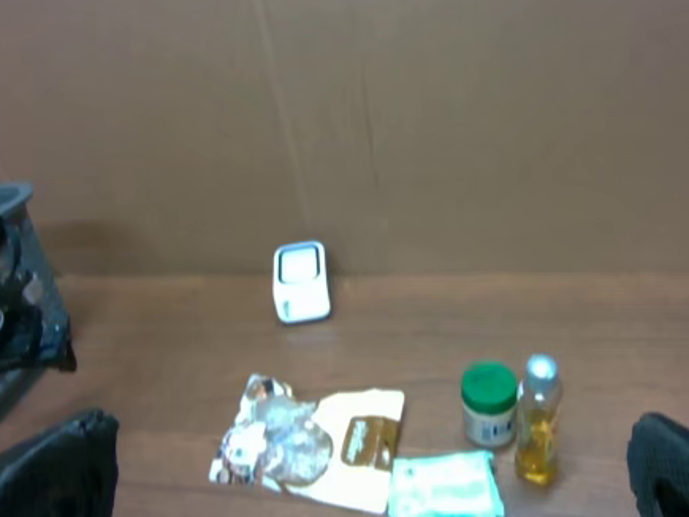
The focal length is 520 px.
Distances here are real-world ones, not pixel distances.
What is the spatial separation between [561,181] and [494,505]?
0.487m

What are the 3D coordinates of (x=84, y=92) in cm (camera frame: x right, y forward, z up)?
(-44.7, 91.3, 28.7)

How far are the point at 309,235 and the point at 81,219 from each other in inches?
19.54

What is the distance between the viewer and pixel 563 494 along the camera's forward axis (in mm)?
556

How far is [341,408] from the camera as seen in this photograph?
679 millimetres

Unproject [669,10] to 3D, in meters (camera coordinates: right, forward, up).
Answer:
(0.413, 0.612, 0.315)

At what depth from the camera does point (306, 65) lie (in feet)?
2.554

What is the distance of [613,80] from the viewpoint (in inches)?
26.62

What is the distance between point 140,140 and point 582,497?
87.6cm

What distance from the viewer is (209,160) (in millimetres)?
926

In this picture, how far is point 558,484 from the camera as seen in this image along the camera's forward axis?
565 millimetres

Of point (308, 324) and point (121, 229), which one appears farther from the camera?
point (121, 229)

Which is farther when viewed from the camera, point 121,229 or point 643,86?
point 121,229

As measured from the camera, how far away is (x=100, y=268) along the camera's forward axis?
1.142m

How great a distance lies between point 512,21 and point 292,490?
0.665 metres

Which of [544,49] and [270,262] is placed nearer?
[544,49]

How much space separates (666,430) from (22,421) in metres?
0.938

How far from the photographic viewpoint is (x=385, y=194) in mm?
871

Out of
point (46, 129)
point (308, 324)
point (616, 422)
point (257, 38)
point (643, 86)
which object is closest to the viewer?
point (616, 422)

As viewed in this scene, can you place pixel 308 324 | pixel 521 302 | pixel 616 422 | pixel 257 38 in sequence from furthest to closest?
pixel 308 324 → pixel 521 302 → pixel 257 38 → pixel 616 422

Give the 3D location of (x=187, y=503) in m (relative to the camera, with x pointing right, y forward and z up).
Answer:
(-0.189, 0.644, -0.298)

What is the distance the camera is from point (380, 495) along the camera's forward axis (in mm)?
592

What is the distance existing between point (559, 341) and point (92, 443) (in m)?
0.753
